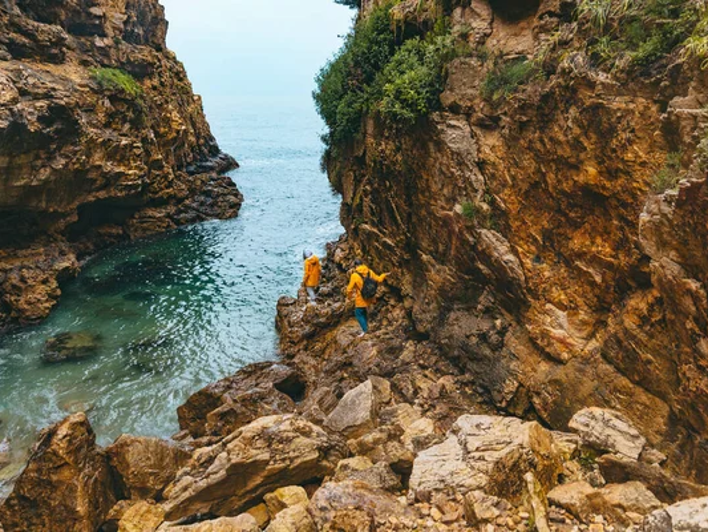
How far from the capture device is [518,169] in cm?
914

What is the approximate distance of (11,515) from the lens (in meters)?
8.29

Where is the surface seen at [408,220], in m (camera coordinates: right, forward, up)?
(1.50, 13.09, 1.26)

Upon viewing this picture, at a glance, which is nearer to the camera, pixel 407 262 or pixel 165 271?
pixel 407 262

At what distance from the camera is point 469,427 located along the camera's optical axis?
21.5ft

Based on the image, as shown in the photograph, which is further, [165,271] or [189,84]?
[189,84]

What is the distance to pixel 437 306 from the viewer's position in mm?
11847

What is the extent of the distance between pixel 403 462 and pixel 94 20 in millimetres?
29166

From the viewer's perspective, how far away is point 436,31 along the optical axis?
1149 cm

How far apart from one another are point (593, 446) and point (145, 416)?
36.1 ft

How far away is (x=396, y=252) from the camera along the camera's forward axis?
1414 centimetres

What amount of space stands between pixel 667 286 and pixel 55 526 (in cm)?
1042

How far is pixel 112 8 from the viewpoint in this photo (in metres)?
28.8

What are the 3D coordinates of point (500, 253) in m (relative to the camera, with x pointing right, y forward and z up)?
(2.93, 9.54, 0.25)

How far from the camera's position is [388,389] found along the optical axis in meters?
10.3

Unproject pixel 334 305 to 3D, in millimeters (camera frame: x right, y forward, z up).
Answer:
(-653, 15593, -1285)

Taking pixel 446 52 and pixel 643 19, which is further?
pixel 446 52

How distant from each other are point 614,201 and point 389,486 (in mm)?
5545

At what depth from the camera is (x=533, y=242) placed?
908 centimetres

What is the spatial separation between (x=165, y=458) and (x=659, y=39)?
10466mm

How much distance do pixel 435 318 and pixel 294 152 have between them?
5977cm

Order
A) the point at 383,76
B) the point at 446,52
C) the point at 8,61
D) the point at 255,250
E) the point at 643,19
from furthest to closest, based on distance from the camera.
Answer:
1. the point at 255,250
2. the point at 8,61
3. the point at 383,76
4. the point at 446,52
5. the point at 643,19

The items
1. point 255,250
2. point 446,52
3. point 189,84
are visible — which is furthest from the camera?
point 189,84
